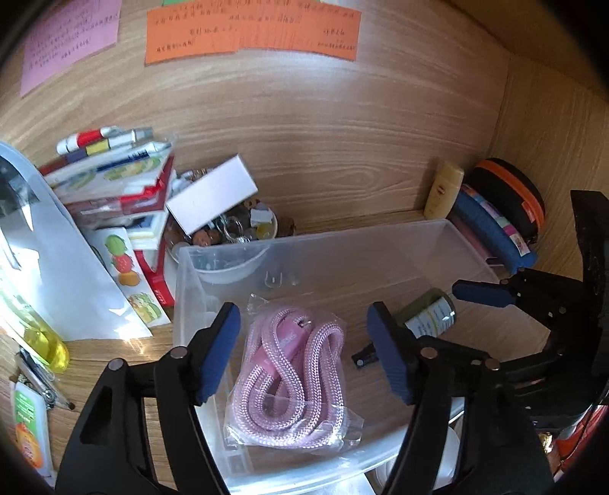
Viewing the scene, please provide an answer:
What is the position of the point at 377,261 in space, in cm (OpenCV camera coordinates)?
(7.4, 1.5, 22.6)

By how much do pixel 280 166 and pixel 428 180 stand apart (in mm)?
242

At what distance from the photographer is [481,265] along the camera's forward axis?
0.568 feet

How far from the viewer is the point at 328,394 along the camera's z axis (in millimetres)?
132

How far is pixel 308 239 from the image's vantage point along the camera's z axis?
0.18 m

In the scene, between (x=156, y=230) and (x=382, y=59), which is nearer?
(x=156, y=230)

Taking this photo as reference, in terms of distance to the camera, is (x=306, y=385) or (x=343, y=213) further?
(x=343, y=213)

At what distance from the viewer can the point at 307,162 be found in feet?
0.84

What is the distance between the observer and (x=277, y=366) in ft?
0.47

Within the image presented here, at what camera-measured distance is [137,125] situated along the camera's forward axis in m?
0.16

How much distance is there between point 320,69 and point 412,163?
191 millimetres

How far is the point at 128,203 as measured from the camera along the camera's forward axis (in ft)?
0.38

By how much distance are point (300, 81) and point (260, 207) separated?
13.6 centimetres

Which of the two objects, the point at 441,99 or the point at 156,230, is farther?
the point at 441,99

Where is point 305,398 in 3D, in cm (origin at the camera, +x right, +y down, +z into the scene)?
(0.1, 10.0, 13.2)

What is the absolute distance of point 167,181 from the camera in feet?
0.53

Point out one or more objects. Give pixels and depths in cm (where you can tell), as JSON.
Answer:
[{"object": "white box", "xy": [211, 198], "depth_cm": 17.3}, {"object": "clear bin", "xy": [418, 243]}, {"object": "bagged pink rope", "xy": [293, 376]}]

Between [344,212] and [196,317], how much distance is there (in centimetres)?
24.2
